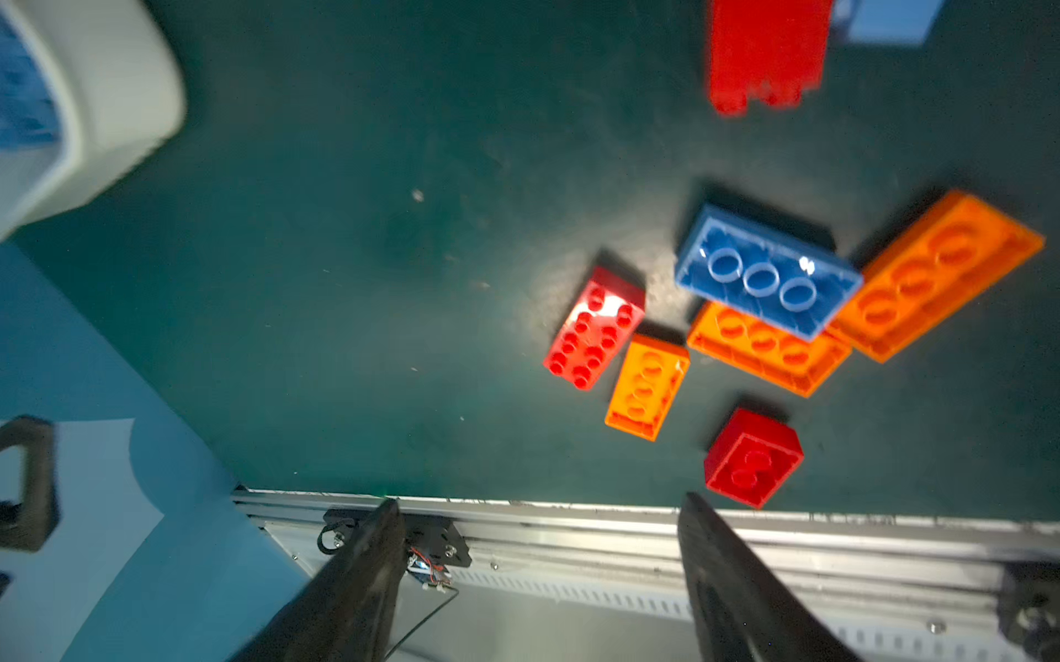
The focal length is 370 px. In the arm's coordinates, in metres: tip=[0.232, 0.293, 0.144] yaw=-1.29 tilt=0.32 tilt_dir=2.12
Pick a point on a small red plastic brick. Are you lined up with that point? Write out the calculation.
Small red plastic brick: pixel (756, 451)
Spot straight below the gripper: (601, 304)
Gap right in the picture ≈ 0.093 m
Gap up in the picture ≈ -0.072 m
Picture right, in the arm's axes = (cos(yaw), sin(yaw)) = (cos(-1.29), sin(-1.29)) = (0.277, -0.961)
Picture up, in the arm's axes = (-sin(yaw), cos(yaw)) = (0.961, 0.277)
Move = gap right · picture right + gap up · picture up = 0.093 · (0.277, -0.961) + (-0.072) · (0.961, 0.277) = (-0.043, -0.109) m
New position = tip + move = (0.232, 0.293) + (-0.043, -0.109) = (0.189, 0.184) m
Length of the move = √((-0.043)² + (-0.109)²) = 0.117 m
Lined up (within 0.02 m)? 0.117 ≥ 0.02, so no
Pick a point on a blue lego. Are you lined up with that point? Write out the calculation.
Blue lego: pixel (745, 265)
Spot straight below the gripper: (601, 304)
Gap right in the picture ≈ 0.060 m
Gap up in the picture ≈ 0.026 m
Picture right, in the arm's axes = (cos(yaw), sin(yaw)) = (cos(-1.29), sin(-1.29)) = (0.277, -0.961)
Picture up, in the arm's axes = (-sin(yaw), cos(yaw)) = (0.961, 0.277)
Move = gap right · picture right + gap up · picture up = 0.060 · (0.277, -0.961) + 0.026 · (0.961, 0.277) = (0.042, -0.050) m
New position = tip + move = (0.232, 0.293) + (0.042, -0.050) = (0.274, 0.243) m
Length of the move = √(0.042² + (-0.050)²) = 0.065 m
Lined up (within 0.02 m)? 0.065 ≥ 0.02, so no
